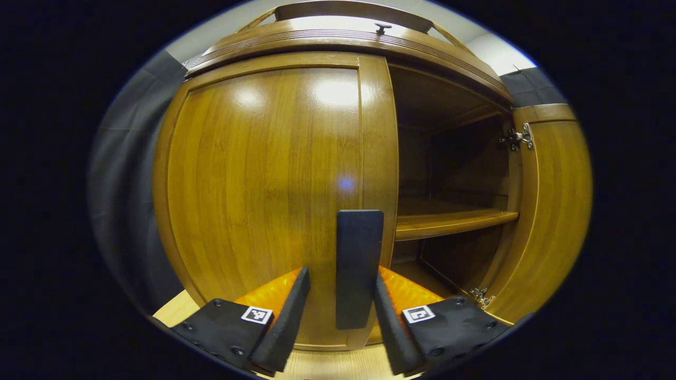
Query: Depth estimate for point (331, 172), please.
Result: 13 centimeters.
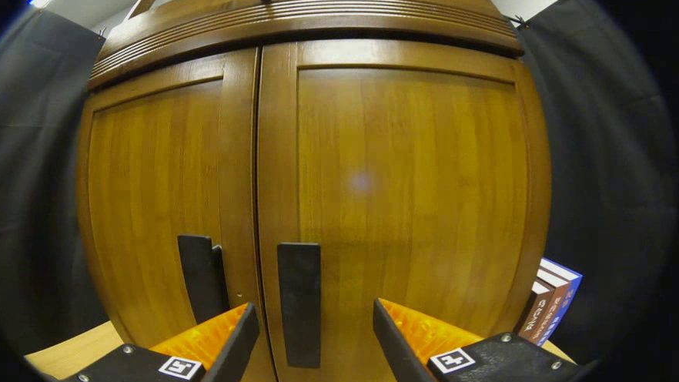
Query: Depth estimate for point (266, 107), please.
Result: 20 centimeters.
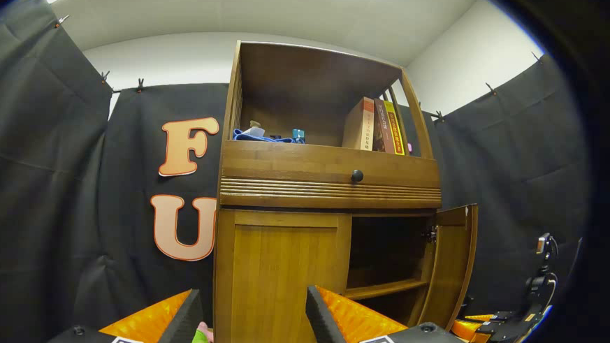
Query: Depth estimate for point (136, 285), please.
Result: 67 centimeters.
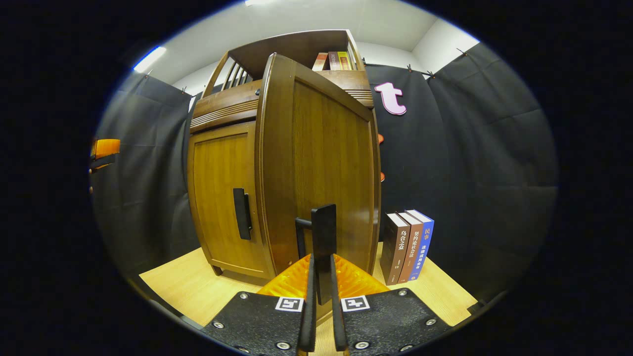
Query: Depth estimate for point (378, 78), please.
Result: 89 centimeters.
